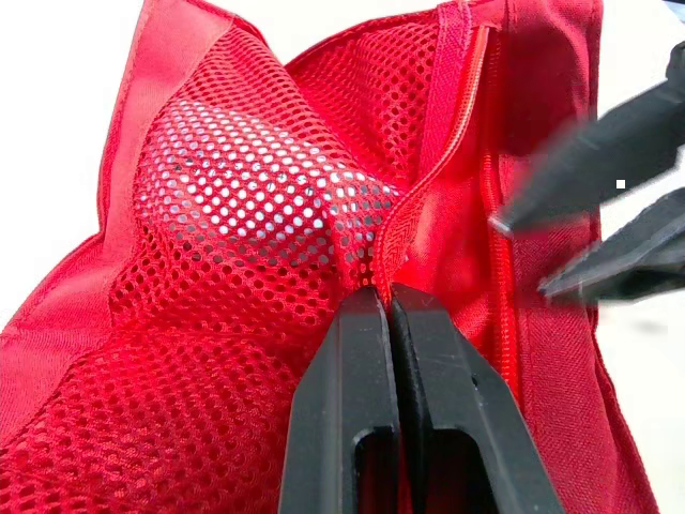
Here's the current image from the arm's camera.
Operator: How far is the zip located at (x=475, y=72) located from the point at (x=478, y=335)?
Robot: roughly 7.4 cm
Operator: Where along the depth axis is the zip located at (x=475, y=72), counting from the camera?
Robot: roughly 12.0 cm
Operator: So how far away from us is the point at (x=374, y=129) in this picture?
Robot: roughly 13.2 cm
